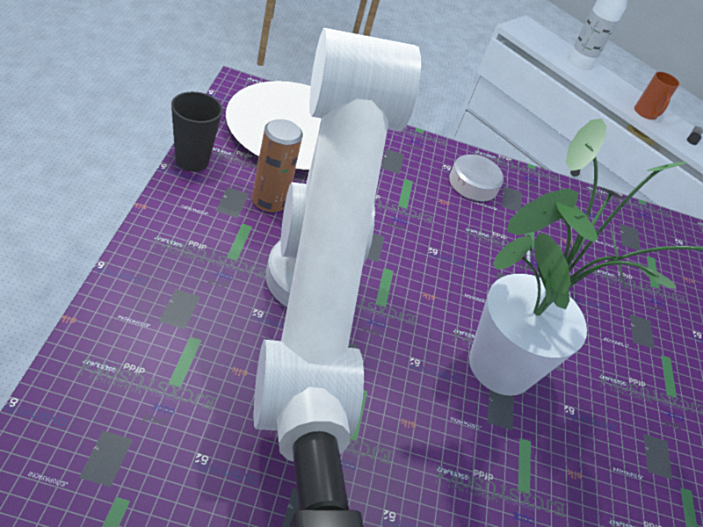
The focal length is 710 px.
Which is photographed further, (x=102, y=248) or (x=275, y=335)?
(x=102, y=248)

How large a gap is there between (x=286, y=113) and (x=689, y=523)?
835 millimetres

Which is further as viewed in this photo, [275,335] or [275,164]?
[275,164]

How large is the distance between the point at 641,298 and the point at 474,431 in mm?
411

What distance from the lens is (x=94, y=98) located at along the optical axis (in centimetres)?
244.9

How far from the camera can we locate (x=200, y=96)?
101.6 centimetres

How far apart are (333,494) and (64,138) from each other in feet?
6.514

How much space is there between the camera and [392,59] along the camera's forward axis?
721 mm

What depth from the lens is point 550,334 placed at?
0.837 m

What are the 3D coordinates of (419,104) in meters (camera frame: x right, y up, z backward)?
(0.280, 0.656, -2.908)

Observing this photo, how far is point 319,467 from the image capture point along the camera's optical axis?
2.116 ft

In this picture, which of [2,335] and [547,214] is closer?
[547,214]

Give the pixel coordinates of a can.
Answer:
(276, 164)

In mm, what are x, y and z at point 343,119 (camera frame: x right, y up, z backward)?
(-9, 147, -723)

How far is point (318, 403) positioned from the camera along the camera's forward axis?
2.249 feet

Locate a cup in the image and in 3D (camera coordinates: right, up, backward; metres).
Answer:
(193, 133), at (-0.219, 0.182, -0.984)

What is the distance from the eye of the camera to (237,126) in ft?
3.667

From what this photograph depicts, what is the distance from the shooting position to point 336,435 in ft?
2.258

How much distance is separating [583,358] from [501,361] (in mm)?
190
